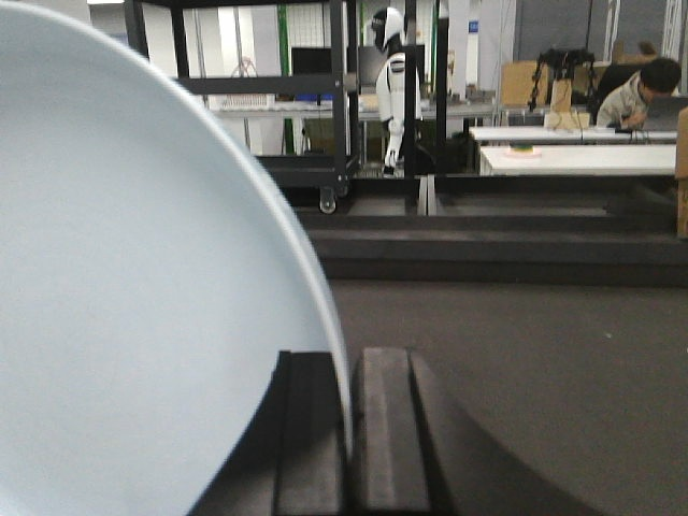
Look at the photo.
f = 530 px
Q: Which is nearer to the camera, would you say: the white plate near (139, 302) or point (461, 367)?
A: the white plate near (139, 302)
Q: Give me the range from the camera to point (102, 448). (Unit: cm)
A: 14.1 cm
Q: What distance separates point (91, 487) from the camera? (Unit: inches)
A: 5.6 in
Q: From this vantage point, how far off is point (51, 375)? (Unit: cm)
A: 14.2 cm
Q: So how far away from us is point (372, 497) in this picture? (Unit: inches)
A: 2.8 in
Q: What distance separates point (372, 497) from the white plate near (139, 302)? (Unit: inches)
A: 3.4 in
